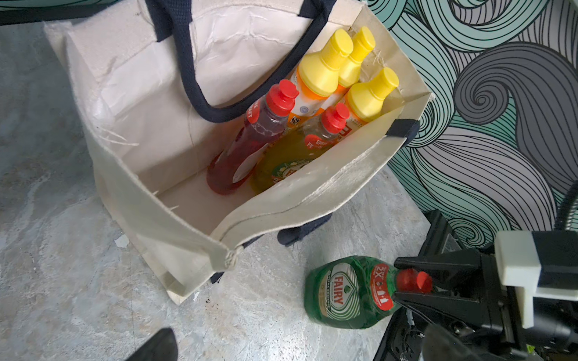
[request] Need the farther of the surface at (72,58) and the green bottle @ (348,297) from the camera. Tell me briefly.
[reply] It would be the green bottle @ (348,297).
[request] Please identify which of the surface at (157,20) and the red cap @ (413,282) is nearest the camera. Tell me briefly.
[reply] The closer one is the surface at (157,20).
[request] Of the red bottle @ (252,137) and the yellow-green bottle @ (295,156), which has the smaller depth? Tell me briefly.
[reply] It's the red bottle.
[request] Work out how far the yellow-green bottle @ (295,156) is from the red cap @ (413,282). (Unit: cm) Tell me briefly.
[reply] Roughly 20.1 cm in a straight line.
[request] How far away does the surface at (101,300) sit from the point where this was shot in cm? Tell me briefly.
[reply] 28.4 cm or so.
[request] How far would I have to move to get from the red bottle @ (252,137) to the green bottle @ (348,297) in a straight line in cm? Tell me briefly.
[reply] roughly 23.3 cm
